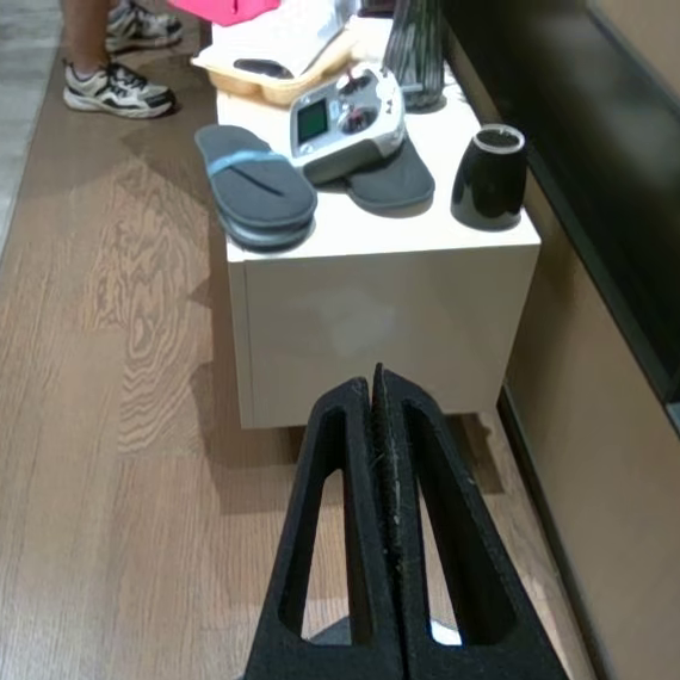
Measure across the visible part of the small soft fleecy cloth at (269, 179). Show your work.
Actual size ≈ 11.2 cm
Edge pixels: (215, 197), (299, 170)
Size in pixels = √((299 − 215)² + (197 − 170)²) = 88 px
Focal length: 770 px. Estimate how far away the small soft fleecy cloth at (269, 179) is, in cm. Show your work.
Distance = focal length × actual size ÷ size in pixels = 770 × 11.2 ÷ 88 = 98.0 cm
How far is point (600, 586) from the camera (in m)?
0.945
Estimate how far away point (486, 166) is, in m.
0.908
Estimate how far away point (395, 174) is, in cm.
97.9
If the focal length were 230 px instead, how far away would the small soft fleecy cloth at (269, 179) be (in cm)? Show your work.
Distance = focal length × actual size ÷ size in pixels = 230 × 11.2 ÷ 88 = 29.3 cm
